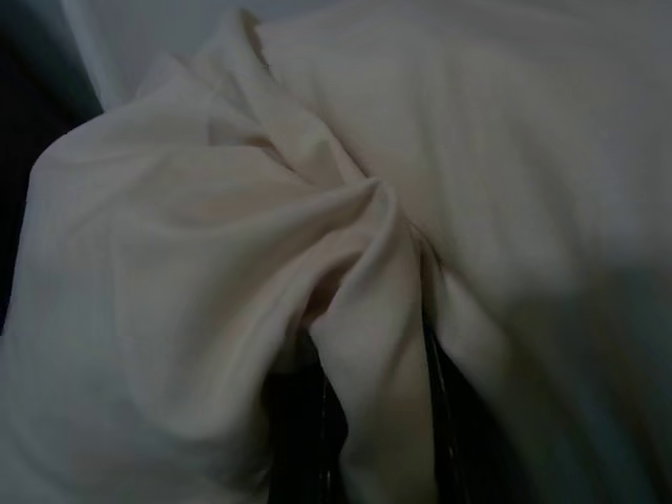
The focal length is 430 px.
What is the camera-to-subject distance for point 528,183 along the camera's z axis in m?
0.075

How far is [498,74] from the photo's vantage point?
8.1 centimetres

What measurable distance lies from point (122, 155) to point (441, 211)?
0.070 metres

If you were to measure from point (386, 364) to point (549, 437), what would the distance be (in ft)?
0.130

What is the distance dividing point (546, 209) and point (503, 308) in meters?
0.019

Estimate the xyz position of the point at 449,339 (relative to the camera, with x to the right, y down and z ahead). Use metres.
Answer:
(0.019, 0.015, 0.075)

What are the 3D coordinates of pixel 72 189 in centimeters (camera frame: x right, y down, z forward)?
(-5.8, -1.3, 9.2)

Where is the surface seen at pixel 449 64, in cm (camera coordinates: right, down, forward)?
(2.2, -3.7, 8.5)

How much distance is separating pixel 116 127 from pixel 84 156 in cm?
1.1

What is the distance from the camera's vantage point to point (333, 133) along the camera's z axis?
0.310 ft

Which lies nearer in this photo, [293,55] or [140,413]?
[140,413]

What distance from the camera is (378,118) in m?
0.089

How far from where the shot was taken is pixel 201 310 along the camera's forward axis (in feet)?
0.220

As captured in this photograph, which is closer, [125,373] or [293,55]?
[125,373]

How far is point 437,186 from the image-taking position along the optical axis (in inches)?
3.16

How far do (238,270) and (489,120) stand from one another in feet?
0.175

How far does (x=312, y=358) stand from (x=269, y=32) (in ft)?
0.300

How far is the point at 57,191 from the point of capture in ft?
0.309

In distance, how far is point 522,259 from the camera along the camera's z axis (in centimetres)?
7.5

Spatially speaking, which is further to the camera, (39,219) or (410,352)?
(39,219)

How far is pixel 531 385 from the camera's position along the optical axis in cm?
7.8
